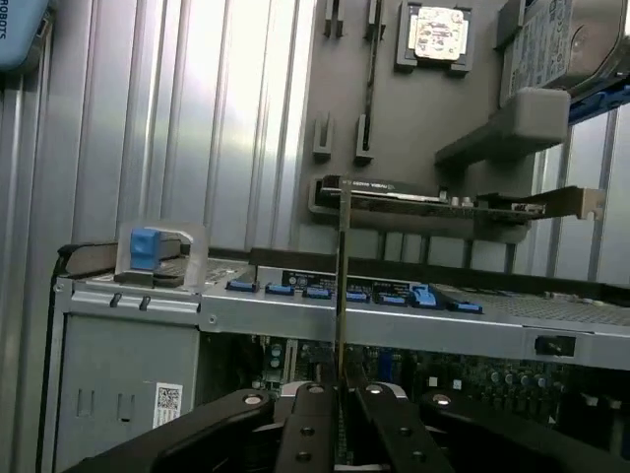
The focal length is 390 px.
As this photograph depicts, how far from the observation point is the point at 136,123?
34.7cm

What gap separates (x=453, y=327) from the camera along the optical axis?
0.612ft

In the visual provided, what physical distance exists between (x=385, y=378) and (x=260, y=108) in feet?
0.86

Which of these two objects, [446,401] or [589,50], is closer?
[446,401]

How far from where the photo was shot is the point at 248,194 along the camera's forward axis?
349mm

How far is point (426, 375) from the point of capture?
13.30 inches

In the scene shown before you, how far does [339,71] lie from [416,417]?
1.043ft

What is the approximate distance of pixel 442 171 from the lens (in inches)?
13.63

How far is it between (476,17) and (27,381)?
1.702 ft

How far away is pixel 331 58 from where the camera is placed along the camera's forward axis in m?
0.34

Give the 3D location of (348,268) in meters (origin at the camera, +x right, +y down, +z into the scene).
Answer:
(0.031, 0.024, 0.344)

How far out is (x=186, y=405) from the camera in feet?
0.63

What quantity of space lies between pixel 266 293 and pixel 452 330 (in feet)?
0.32

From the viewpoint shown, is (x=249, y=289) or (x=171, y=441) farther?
(x=249, y=289)

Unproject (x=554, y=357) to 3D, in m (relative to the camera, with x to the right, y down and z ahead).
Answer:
(0.118, 0.057, 0.189)

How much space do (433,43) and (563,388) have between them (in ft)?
1.05

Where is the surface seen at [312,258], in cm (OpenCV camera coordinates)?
(-0.1, 1.5, 34.3)

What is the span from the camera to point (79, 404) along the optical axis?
0.19 meters

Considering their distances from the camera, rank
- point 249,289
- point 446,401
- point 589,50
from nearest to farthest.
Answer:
point 446,401
point 249,289
point 589,50

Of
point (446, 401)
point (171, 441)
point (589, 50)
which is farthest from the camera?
point (589, 50)

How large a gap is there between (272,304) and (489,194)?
22.5 cm

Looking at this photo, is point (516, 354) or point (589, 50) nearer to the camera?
point (516, 354)

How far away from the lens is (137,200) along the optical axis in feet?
1.14
